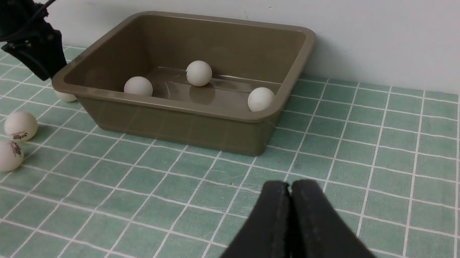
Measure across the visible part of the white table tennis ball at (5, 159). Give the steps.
Physical span ≈ 3.9 cm
Edges: (5, 140), (5, 171)
Span in pixels = 171 - 140 = 31 px
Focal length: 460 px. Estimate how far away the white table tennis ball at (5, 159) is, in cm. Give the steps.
Distance from the camera = focal length · physical span / span in pixels = 460 · 3.9 / 31 = 57.9 cm
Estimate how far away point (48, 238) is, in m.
0.50
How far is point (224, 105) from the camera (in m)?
0.68
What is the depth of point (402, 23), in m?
0.65
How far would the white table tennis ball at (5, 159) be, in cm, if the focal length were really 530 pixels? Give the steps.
Distance from the camera = focal length · physical span / span in pixels = 530 · 3.9 / 31 = 66.7 cm
